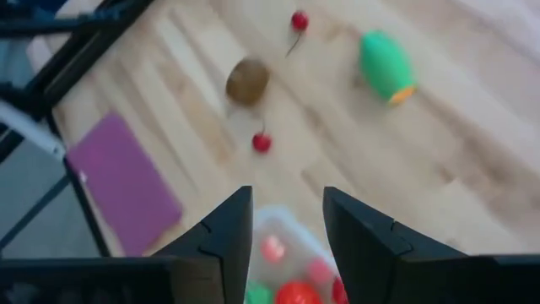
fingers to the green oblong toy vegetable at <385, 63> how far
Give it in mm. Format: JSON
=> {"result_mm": 259}
